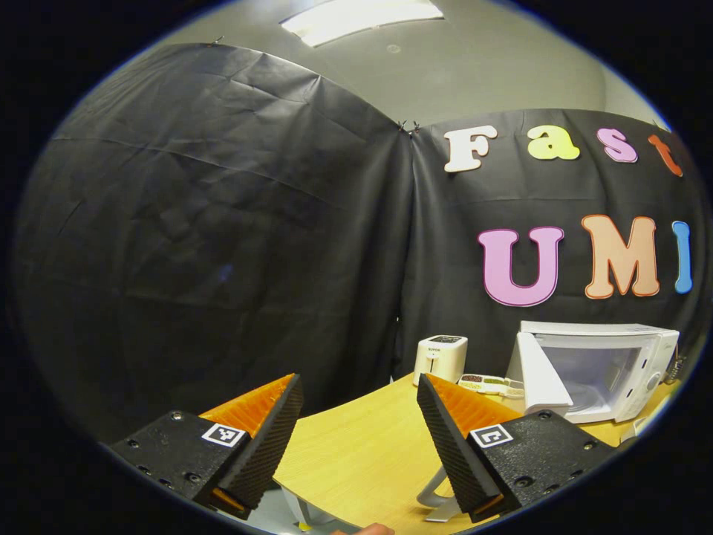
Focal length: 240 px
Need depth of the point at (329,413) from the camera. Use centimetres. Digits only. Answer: 41.8
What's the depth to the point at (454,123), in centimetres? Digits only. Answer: 94.2
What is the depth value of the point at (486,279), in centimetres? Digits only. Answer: 73.8
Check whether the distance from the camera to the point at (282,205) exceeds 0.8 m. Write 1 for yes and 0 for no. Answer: 0
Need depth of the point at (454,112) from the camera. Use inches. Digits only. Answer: 40.9
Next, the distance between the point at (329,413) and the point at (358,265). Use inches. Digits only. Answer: 19.7
